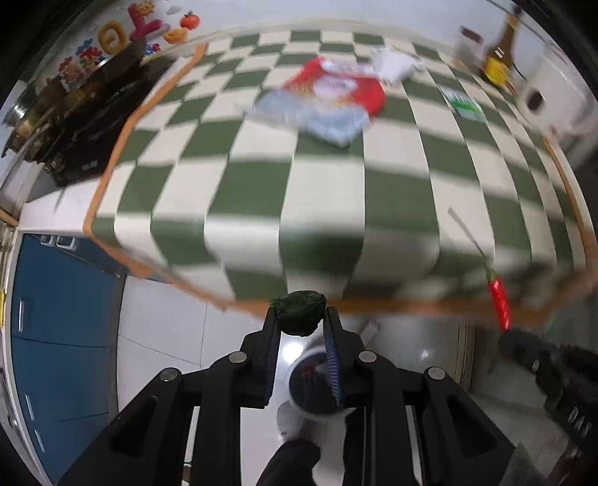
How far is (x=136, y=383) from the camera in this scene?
826 mm

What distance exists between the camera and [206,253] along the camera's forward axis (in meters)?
0.230

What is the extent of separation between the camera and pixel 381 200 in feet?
0.648

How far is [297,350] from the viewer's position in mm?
851

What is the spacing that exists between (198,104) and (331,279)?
0.332 meters

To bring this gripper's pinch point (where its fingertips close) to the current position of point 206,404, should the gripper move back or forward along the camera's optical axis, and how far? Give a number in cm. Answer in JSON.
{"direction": "back", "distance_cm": 7.8}

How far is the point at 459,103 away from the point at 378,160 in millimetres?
245

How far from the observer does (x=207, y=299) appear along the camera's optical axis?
0.344m

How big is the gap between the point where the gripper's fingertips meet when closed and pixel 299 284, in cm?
14.4

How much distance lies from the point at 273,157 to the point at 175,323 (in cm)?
98.7

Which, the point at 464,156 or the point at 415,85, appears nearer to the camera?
the point at 464,156

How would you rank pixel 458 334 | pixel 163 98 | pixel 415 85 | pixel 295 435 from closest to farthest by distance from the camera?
pixel 415 85, pixel 163 98, pixel 295 435, pixel 458 334

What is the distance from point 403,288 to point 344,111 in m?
0.228

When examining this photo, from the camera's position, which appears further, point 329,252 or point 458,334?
point 458,334

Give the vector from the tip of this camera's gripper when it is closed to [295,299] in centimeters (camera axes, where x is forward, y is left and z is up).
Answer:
(-0.1, 0.3, 0.9)

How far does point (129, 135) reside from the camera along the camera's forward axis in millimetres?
277

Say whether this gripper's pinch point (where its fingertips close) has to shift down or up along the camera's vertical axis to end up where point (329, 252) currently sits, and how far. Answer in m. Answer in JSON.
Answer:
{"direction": "up", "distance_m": 0.037}

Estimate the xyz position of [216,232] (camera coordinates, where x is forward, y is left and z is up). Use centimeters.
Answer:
(20.7, 7.9, 2.1)

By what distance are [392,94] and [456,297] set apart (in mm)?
312

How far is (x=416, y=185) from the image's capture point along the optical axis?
20.0 cm

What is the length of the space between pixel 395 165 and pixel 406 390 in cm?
21.0

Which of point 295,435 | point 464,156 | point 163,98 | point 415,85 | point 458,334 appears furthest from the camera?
point 458,334

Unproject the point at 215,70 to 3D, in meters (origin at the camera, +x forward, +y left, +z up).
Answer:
(0.325, 0.171, 0.370)

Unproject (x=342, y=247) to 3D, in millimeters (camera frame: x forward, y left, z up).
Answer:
(201, -37, 6)

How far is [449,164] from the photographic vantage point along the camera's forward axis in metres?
0.207

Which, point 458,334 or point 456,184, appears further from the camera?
point 458,334

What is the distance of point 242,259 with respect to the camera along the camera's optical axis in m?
0.232
